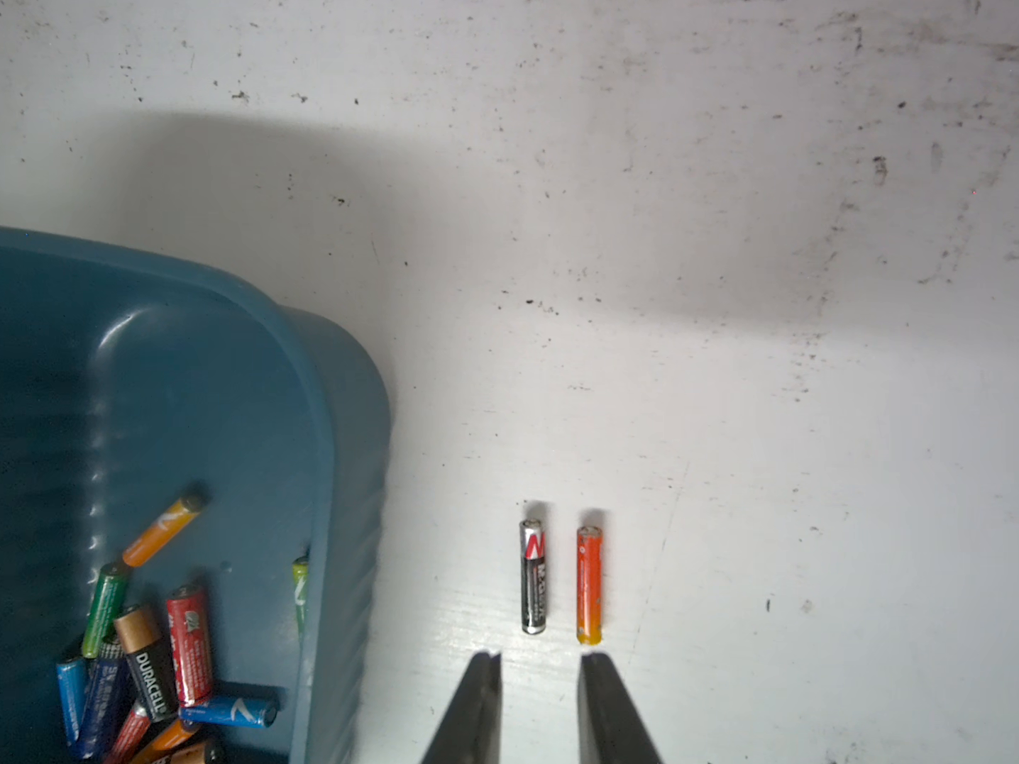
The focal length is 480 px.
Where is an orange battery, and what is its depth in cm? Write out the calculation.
Pixel: (182, 511)
Edges: (125, 563), (202, 494)
Size in the image = sqrt((202 - 125)^2 + (563 - 494)^2) = 103 px
True size: about 4.5 cm
Depth = focal length * true size / size in the image = 480 * 4.5 / 103 = 21.0 cm
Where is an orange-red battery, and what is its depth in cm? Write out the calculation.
Pixel: (187, 606)
Edges: (185, 586), (195, 704)
Size in the image = sqrt((195 - 185)^2 + (704 - 586)^2) = 118 px
True size: about 5.0 cm
Depth = focal length * true size / size in the image = 480 * 5.0 / 118 = 20.3 cm
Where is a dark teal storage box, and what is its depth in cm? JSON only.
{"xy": [83, 376], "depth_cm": 21.0}
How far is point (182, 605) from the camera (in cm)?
21.0
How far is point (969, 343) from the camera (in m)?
0.17
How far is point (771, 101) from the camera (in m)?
0.17
